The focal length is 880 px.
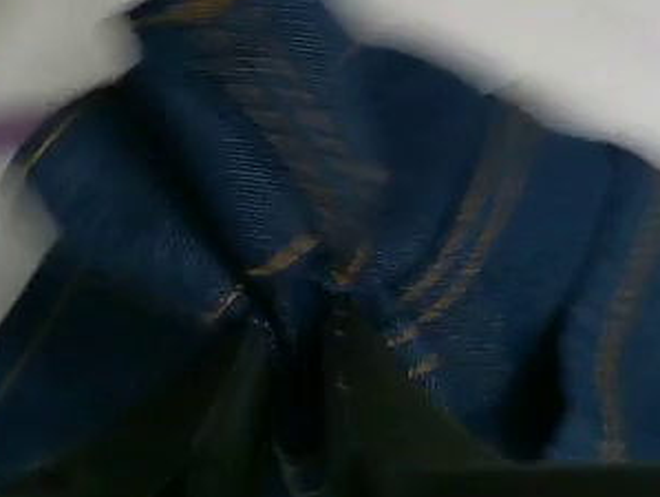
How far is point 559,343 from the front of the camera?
0.27 metres

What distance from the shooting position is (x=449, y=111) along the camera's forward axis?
0.29 meters

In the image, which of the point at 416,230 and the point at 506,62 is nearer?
the point at 416,230

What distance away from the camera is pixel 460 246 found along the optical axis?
0.27m

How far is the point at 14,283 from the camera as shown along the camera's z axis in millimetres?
297

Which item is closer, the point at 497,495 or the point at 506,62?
the point at 497,495

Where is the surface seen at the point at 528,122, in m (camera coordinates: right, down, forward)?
(0.068, -0.043, 0.297)

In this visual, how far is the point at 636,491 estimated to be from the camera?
34 millimetres

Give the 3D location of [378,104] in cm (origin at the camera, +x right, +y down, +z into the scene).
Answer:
(1.6, -4.8, 28.7)

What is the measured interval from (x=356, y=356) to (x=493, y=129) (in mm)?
192

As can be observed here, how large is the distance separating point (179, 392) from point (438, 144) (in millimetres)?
194

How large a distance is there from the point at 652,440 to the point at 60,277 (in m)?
0.19

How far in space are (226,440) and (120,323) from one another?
0.602ft

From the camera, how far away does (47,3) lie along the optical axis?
315mm

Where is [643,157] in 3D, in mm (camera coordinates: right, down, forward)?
(107, -31, 298)

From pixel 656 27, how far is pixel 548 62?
4.3cm

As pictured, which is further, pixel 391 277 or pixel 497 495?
pixel 391 277

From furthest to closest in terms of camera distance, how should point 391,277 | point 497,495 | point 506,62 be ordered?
point 506,62 → point 391,277 → point 497,495

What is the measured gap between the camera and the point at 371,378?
0.338 ft

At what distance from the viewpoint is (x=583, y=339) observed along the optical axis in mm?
265

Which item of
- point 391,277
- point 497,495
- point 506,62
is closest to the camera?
point 497,495

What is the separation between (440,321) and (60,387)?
11.8cm

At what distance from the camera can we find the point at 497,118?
292mm
